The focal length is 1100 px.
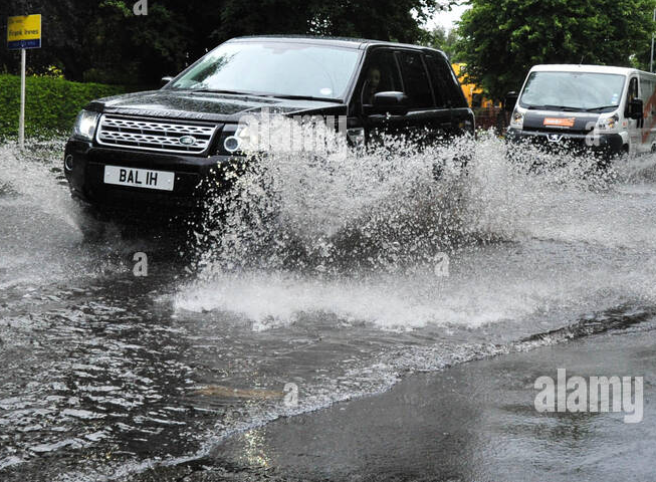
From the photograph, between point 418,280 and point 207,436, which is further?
point 418,280

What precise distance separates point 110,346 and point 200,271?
8.39ft

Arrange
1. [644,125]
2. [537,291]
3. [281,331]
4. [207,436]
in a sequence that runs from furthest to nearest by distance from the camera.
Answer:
1. [644,125]
2. [537,291]
3. [281,331]
4. [207,436]

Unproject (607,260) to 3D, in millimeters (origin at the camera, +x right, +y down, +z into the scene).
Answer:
(2573, 176, 10277)

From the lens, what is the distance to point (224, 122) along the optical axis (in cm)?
867

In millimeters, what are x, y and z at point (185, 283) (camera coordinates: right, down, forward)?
(-1054, 314, 8132)

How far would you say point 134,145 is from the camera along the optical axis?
8885mm

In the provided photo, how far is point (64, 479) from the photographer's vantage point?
3978 millimetres

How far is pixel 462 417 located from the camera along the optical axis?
4.98 meters

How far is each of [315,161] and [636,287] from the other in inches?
108

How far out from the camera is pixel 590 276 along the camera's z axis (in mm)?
9308

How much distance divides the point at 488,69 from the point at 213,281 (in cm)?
4724

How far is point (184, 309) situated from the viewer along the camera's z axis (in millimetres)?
7164

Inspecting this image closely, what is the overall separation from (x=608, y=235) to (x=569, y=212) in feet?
7.86

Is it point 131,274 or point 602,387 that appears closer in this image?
point 602,387

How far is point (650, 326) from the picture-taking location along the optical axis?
7324 millimetres

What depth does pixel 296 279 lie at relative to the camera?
8306 millimetres

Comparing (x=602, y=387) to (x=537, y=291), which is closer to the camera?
(x=602, y=387)

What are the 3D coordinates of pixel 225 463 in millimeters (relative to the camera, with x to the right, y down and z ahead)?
(-390, 842, 4217)

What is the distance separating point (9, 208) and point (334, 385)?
846 centimetres

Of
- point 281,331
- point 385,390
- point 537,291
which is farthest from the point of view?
point 537,291

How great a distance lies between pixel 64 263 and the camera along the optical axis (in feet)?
29.0

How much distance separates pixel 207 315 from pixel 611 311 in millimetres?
2860
